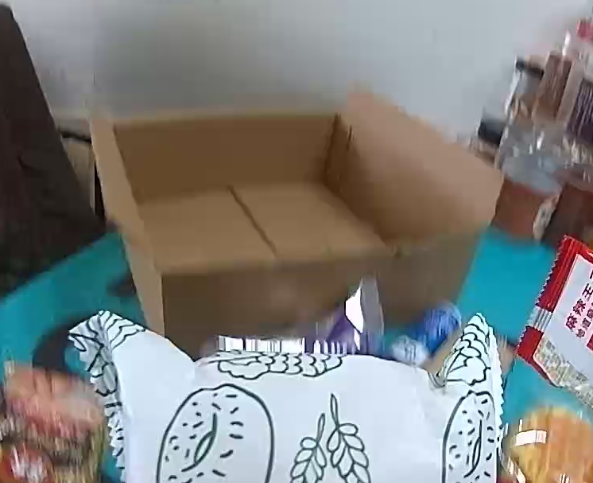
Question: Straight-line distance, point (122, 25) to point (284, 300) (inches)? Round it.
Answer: 30

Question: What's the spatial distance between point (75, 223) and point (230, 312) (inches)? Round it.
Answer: 27

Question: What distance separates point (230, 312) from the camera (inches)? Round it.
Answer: 11

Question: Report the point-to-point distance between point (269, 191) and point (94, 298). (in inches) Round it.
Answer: 9

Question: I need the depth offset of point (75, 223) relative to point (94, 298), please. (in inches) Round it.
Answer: 20

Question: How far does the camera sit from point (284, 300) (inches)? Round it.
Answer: 11

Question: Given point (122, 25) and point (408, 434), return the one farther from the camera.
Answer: point (122, 25)

